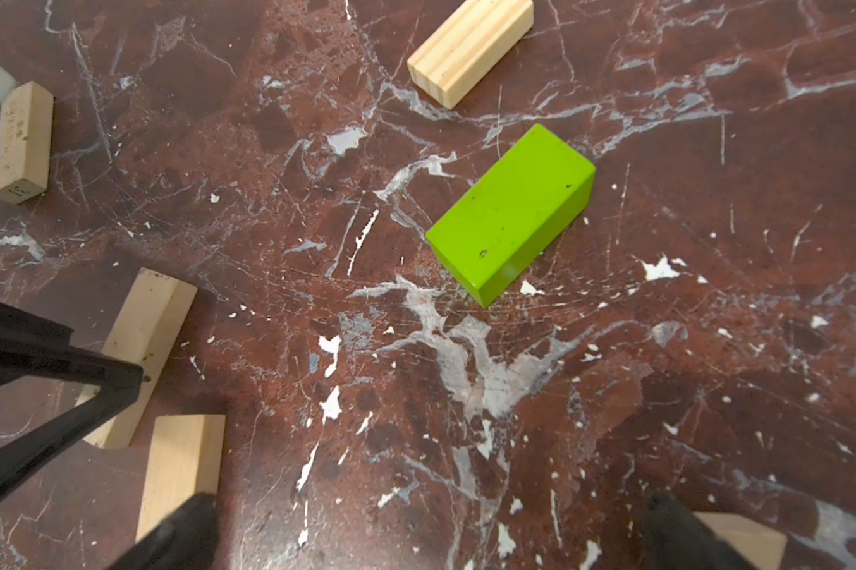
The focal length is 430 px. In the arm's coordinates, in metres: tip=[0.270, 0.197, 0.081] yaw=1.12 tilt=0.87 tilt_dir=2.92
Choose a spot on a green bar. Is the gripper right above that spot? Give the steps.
Green bar: pixel (531, 194)
Where the gripper would land: (469, 486)
Error right in the picture ≈ 0.032 m
Error up in the picture ≈ 0.094 m
Picture right, in the arm's axes = (cos(yaw), sin(yaw)) = (cos(1.12), sin(1.12)) = (0.436, 0.900)
Picture up, in the arm's axes = (-sin(yaw), cos(yaw)) = (-0.900, 0.436)
Move = error right × picture right + error up × picture up = 0.032 × (0.436, 0.900) + 0.094 × (-0.900, 0.436) = (-0.071, 0.070) m
Target = tip + move = (0.270, 0.197) + (-0.071, 0.070) = (0.199, 0.267) m
Length of the move = √((-0.071)² + 0.070²) = 0.100 m
Lined up (within 0.02 m)? 0.100 ≥ 0.02, so no
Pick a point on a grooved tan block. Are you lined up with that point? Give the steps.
Grooved tan block: pixel (489, 23)
Where the gripper would land: (469, 486)
Error right in the picture ≈ 0.021 m
Error up in the picture ≈ 0.191 m
Picture right, in the arm's axes = (cos(yaw), sin(yaw)) = (cos(1.12), sin(1.12)) = (0.436, 0.900)
Picture up, in the arm's axes = (-sin(yaw), cos(yaw)) = (-0.900, 0.436)
Move = error right × picture right + error up × picture up = 0.021 × (0.436, 0.900) + 0.191 × (-0.900, 0.436) = (-0.163, 0.102) m
Target = tip + move = (0.270, 0.197) + (-0.163, 0.102) = (0.107, 0.299) m
Length of the move = √((-0.163)² + 0.102²) = 0.192 m
Lined up (within 0.02 m)? 0.192 ≥ 0.02, so no
